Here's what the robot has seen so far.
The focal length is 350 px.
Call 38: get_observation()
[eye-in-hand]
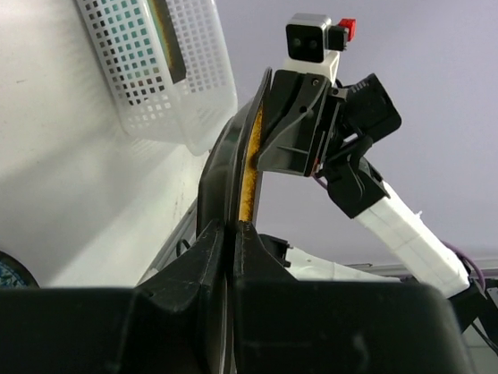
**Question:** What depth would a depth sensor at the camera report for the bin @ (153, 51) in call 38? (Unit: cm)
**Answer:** 38.3cm.

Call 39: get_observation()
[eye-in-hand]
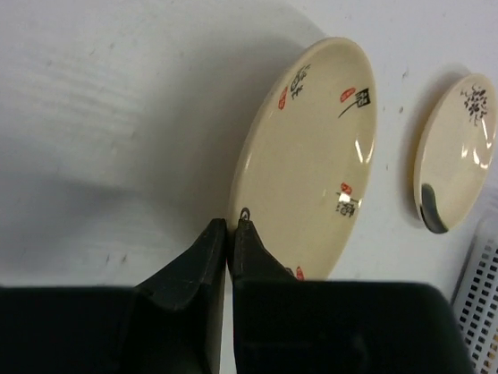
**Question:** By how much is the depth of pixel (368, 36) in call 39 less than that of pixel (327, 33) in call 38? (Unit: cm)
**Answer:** 11.2cm.

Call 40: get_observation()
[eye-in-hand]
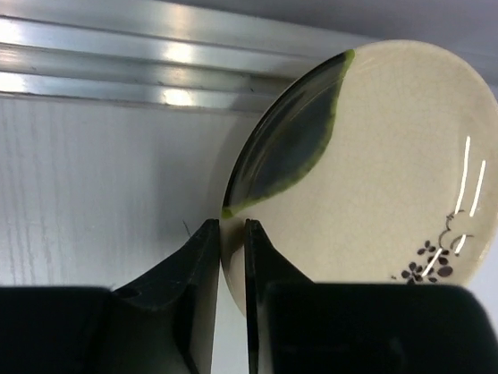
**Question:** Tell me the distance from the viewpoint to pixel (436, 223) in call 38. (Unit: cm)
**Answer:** 78.7cm.

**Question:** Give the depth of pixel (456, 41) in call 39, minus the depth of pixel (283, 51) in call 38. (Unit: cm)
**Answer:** -39.1cm.

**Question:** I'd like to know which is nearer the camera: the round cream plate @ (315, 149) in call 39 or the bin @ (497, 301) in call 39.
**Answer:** The round cream plate.

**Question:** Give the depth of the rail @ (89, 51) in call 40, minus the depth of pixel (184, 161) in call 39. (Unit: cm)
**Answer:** -4.6cm.

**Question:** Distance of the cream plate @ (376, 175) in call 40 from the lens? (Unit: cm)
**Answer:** 16.5cm.

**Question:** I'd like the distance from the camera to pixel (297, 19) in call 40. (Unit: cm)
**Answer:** 14.4cm.

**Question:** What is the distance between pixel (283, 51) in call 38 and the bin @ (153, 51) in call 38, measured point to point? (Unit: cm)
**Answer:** 37.1cm.

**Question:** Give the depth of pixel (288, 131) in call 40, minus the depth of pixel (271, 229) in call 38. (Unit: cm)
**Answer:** -74.3cm.

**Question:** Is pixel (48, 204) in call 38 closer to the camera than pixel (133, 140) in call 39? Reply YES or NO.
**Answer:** NO.

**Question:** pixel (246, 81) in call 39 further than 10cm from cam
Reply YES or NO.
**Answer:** YES.

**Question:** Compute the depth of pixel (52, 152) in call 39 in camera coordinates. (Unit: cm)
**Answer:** 13.4cm.

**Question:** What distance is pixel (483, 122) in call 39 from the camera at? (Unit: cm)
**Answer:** 35.7cm.

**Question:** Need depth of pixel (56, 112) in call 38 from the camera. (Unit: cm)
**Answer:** 35.7cm.

